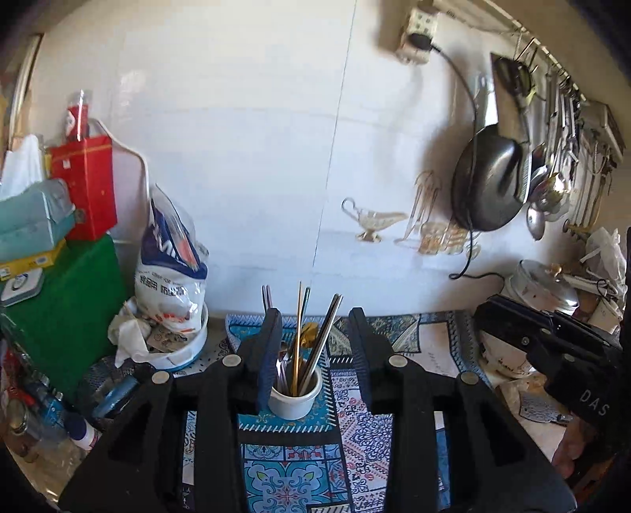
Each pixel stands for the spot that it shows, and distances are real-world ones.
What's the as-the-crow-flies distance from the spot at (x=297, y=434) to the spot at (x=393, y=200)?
45.8 centimetres

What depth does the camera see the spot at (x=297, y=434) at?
33.3 centimetres

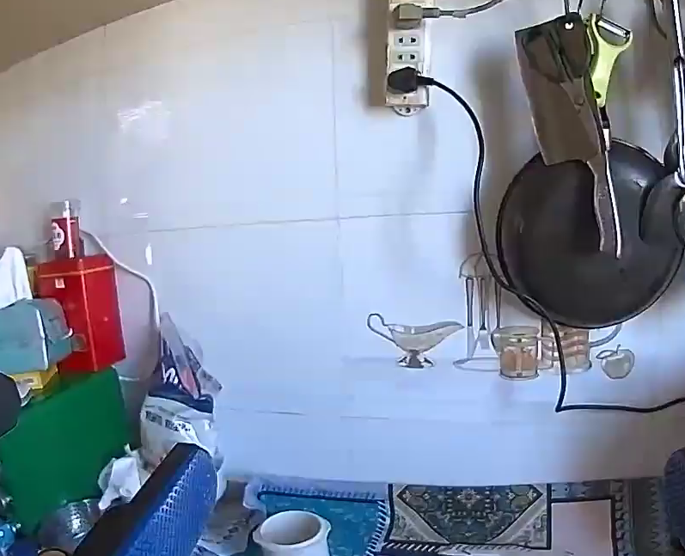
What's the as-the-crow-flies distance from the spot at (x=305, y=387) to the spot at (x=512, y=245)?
38.3 centimetres

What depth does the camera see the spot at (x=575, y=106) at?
53.7 centimetres

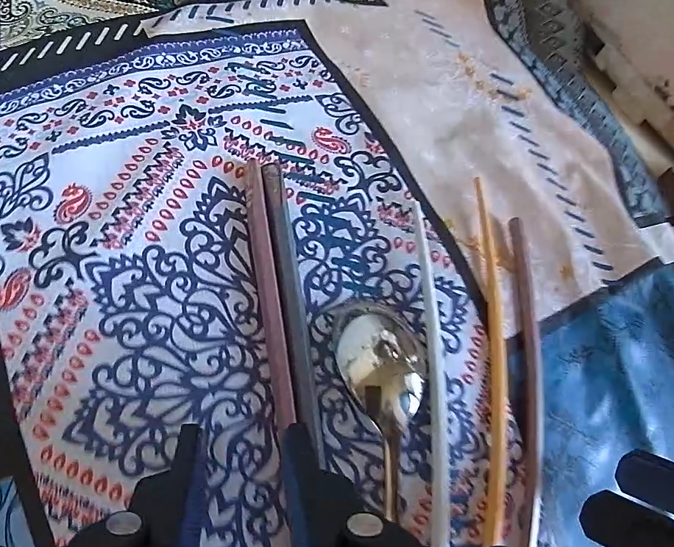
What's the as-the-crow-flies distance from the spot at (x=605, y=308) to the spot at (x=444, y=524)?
13.5 centimetres

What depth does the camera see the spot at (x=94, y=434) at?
11.6 centimetres

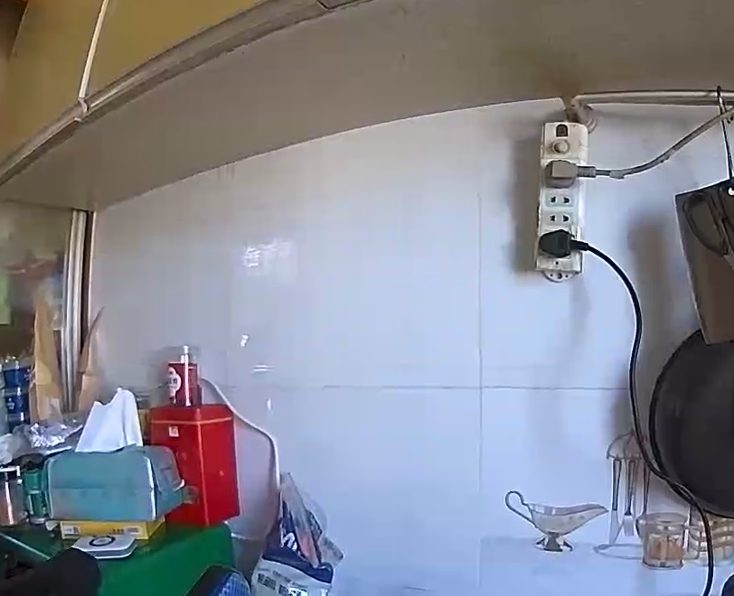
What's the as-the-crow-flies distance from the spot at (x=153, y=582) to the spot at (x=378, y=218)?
60.6 centimetres

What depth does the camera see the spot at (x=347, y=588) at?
77.9 centimetres

